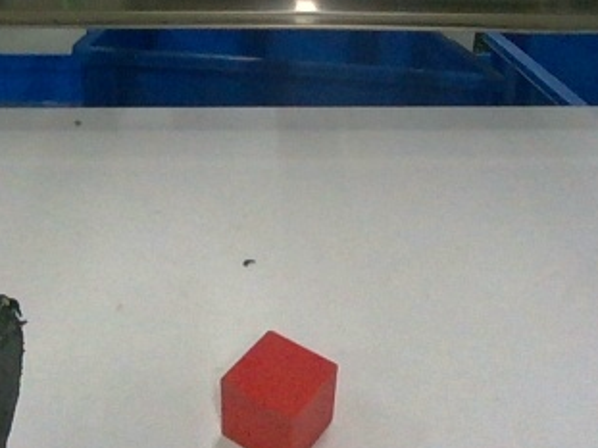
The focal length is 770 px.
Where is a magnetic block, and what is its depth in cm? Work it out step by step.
Location: (279, 398)
Opposite edges: (228, 370), (326, 428)
Span in the image = √((326 − 228)² + (428 − 370)²) = 114 px
Actual span ≈ 4.9 cm
Distance = focal length × actual span ÷ span in the image = 770 × 4.9 ÷ 114 = 33.1 cm
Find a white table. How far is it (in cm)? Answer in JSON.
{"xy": [508, 235], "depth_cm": 45.2}
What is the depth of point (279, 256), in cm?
42.9
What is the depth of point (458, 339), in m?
0.376
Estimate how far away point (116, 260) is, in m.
0.424
